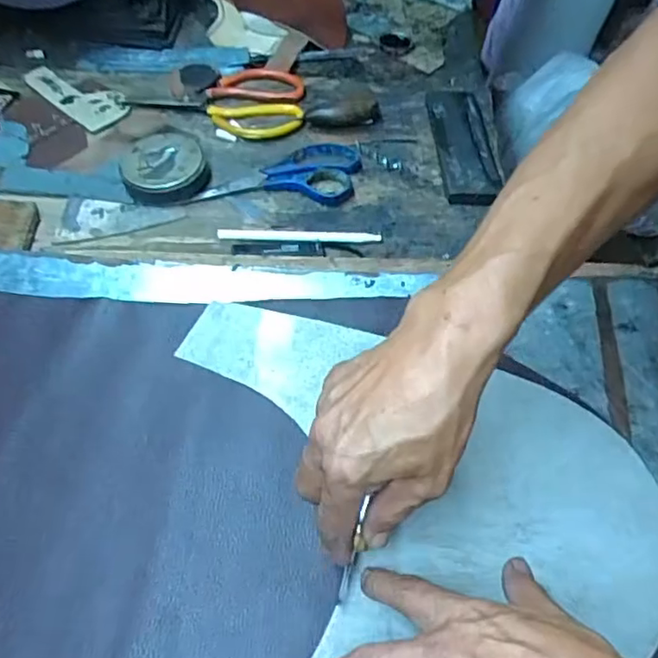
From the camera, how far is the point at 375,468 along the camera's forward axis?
293 mm

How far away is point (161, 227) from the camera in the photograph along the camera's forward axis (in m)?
0.54

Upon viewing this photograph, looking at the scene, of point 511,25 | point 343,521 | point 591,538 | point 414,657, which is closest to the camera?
point 414,657

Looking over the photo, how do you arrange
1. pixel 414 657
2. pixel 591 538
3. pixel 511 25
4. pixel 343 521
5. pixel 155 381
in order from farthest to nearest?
pixel 511 25, pixel 155 381, pixel 591 538, pixel 343 521, pixel 414 657

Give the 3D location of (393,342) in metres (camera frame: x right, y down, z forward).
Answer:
(0.033, 0.007, 0.309)

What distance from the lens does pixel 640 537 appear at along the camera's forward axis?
1.222ft

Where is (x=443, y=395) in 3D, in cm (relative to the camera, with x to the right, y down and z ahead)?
(5.5, 3.2, 28.6)

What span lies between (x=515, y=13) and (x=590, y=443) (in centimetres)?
153.6

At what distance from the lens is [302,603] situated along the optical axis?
1.174ft

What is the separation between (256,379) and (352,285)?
110 mm

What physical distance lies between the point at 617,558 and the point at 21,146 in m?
0.61

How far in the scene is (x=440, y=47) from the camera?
0.71 metres

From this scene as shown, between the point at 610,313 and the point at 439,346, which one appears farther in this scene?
the point at 610,313

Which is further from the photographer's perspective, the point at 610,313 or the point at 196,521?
the point at 610,313

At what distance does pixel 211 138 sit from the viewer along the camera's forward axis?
0.60 metres

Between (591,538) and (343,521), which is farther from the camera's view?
(591,538)

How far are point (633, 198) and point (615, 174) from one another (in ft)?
0.07

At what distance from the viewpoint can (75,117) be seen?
0.61m

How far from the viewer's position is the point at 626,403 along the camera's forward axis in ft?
1.36

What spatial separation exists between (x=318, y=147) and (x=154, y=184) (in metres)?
0.16

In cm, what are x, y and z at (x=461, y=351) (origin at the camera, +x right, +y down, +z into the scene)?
(6.4, 1.1, 28.8)

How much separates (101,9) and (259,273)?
0.41 m

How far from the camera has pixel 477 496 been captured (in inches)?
15.20
